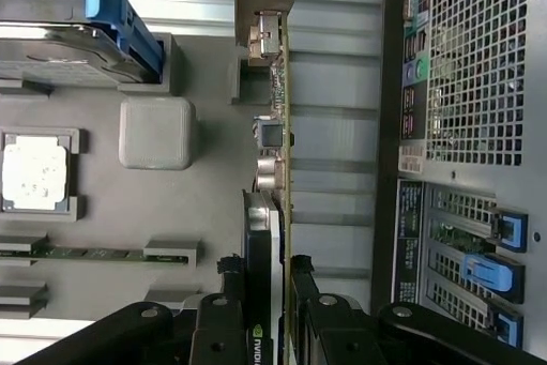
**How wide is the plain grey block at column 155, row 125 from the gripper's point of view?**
From the image, the width of the plain grey block at column 155, row 125 is estimated at 2.8 centimeters.

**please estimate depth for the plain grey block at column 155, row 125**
The plain grey block at column 155, row 125 is at a depth of 16.4 centimeters.

